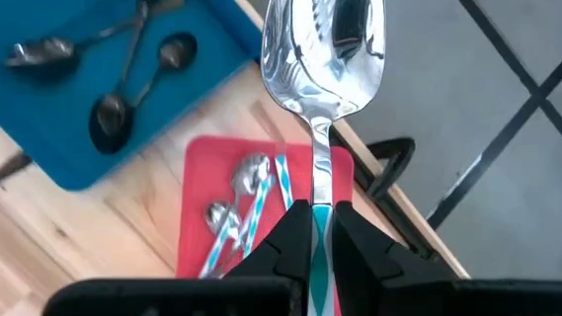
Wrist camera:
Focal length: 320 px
In camera coordinates, the teal-handled spoon seen at (322, 40) has a depth of 11 centimetres.
Point (204, 86) sits 40 centimetres from the camera.
Between point (435, 276) and point (317, 168), the one that lies farther from the camera is point (317, 168).
The estimated distance from point (400, 144) to the teal-handled spoon seen at (322, 40) is 35 centimetres.
